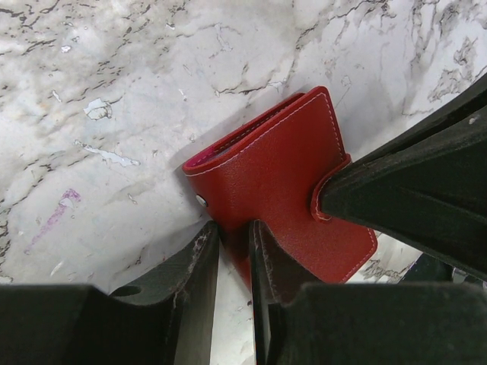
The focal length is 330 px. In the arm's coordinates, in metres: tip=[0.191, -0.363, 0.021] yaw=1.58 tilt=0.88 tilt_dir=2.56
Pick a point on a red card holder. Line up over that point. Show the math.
Red card holder: at (259, 175)
Where the gripper would land: (236, 228)
Error right in the image ≈ 0.006 m
Error up in the image ≈ 0.025 m
Image right, in the arm's axes = (cos(yaw), sin(yaw)) = (cos(1.58), sin(1.58)) = (-0.009, 1.000)
Image up, in the arm's axes = (-sin(yaw), cos(yaw)) = (-1.000, -0.009)
Move = error right * image right + error up * image up = 0.006 * (-0.009, 1.000) + 0.025 * (-1.000, -0.009) = (-0.025, 0.006) m
Target = tip + move = (0.191, -0.363) + (-0.025, 0.006) = (0.166, -0.357) m
Length of the move = sqrt((-0.025)^2 + 0.006^2) = 0.026 m
Lined up to begin with (within 0.02 m)? 0.026 >= 0.02, so no
